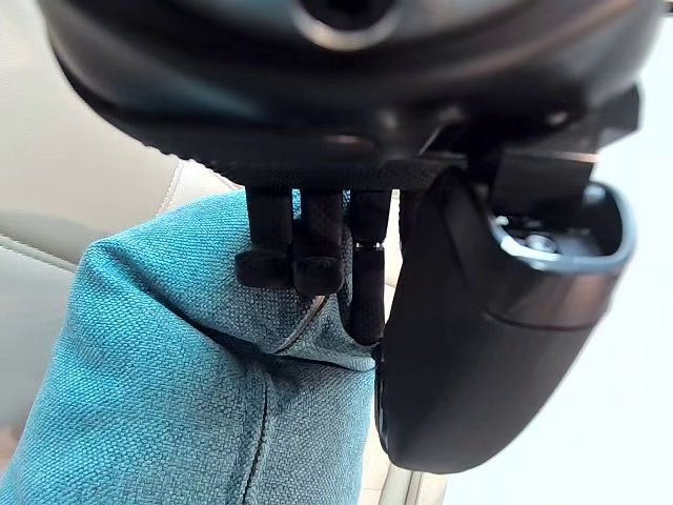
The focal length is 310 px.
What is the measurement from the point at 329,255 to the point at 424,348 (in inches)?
1.89

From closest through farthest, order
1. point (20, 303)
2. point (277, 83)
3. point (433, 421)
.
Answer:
point (277, 83) < point (433, 421) < point (20, 303)

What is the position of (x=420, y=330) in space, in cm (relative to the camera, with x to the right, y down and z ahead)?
(1.6, 1.3, 6.9)

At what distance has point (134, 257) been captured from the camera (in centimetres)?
11.7

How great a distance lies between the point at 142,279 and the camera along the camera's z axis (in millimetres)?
115

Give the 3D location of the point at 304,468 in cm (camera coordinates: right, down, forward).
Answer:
(-1.7, 7.4, 11.6)

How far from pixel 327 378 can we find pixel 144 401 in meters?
0.064

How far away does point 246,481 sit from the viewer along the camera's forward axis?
0.108m

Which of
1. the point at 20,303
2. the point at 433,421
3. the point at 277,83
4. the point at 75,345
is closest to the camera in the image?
the point at 277,83

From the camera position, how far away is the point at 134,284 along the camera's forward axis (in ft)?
0.377

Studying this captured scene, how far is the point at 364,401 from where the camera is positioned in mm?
139

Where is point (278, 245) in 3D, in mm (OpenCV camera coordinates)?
(-24, -8, 103)

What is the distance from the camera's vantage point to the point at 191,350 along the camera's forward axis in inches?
4.39

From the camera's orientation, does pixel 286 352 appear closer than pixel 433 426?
No

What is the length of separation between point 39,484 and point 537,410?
0.140m

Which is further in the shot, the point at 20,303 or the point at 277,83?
the point at 20,303

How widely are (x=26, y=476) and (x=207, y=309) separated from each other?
0.071 meters

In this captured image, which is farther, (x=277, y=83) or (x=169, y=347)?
(x=169, y=347)

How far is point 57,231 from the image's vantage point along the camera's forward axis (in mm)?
292

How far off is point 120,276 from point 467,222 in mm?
122

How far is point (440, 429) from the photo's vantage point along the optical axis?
2.74 inches

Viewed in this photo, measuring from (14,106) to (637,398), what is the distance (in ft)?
3.170

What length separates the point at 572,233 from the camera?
0.191 feet
